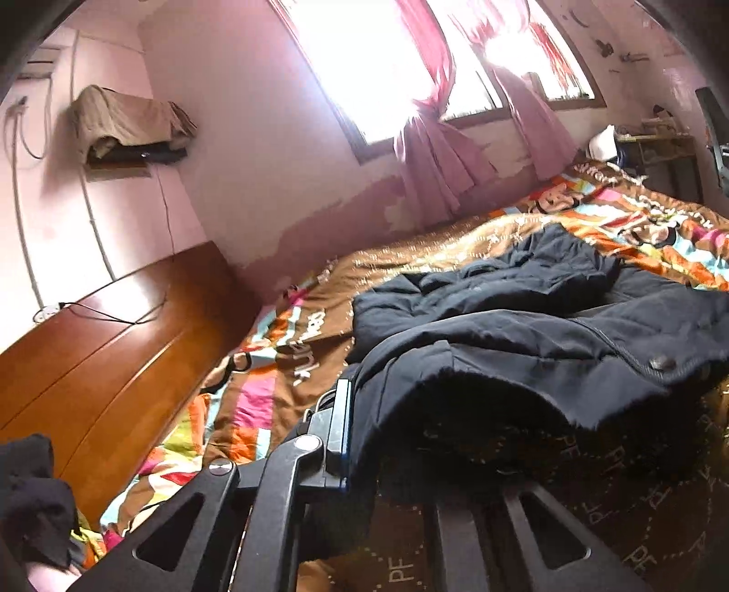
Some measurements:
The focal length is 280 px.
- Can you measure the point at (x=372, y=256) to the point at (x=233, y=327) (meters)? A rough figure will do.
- 0.72 meters
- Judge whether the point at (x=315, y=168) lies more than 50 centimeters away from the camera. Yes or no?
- yes
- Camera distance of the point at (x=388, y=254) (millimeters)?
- 1097 millimeters
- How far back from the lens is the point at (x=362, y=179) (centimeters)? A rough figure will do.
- 127 centimeters
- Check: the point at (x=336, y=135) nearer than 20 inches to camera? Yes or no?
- no
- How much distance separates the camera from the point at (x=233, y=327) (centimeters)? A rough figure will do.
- 122 centimeters
